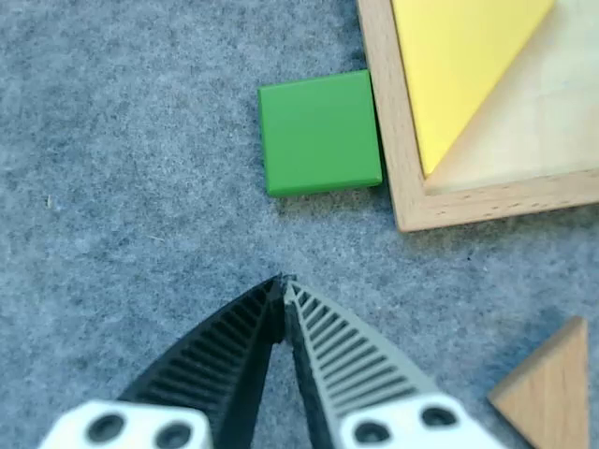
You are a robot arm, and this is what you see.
<question>Let's figure out how wide the green square is. In cm, please. Just the number.</question>
<answer>3.4</answer>
